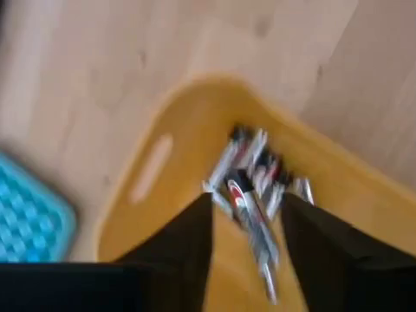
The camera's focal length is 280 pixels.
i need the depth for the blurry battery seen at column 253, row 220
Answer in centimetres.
19 cm

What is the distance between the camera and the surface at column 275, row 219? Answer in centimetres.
19 cm

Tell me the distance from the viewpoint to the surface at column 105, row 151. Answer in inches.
10 in

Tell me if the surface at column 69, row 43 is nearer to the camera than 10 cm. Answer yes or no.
No

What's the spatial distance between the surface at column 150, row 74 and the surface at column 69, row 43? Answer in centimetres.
9 cm

